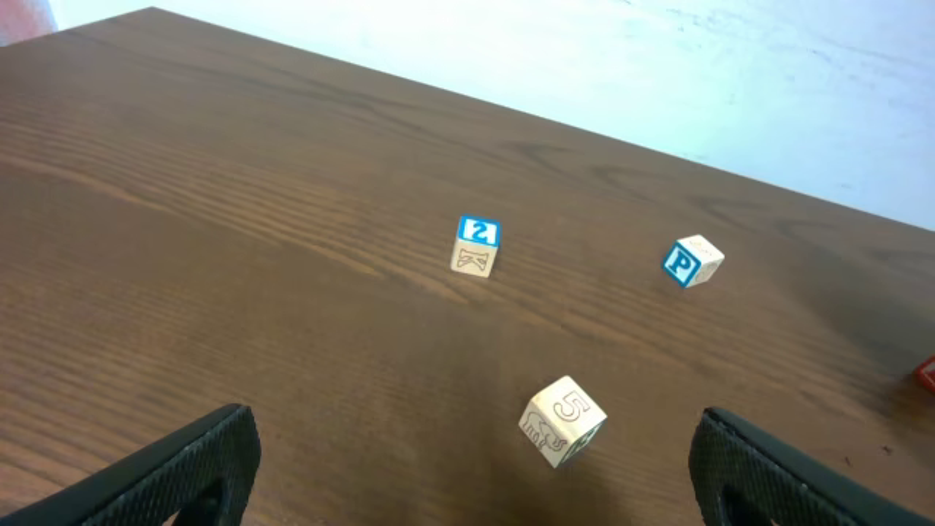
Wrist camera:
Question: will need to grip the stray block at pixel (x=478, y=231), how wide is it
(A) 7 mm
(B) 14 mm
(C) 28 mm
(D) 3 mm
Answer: (C)

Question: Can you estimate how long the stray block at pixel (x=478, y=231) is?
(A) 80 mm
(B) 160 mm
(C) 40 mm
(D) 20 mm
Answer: (C)

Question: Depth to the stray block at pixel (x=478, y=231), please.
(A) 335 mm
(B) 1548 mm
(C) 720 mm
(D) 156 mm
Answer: (A)

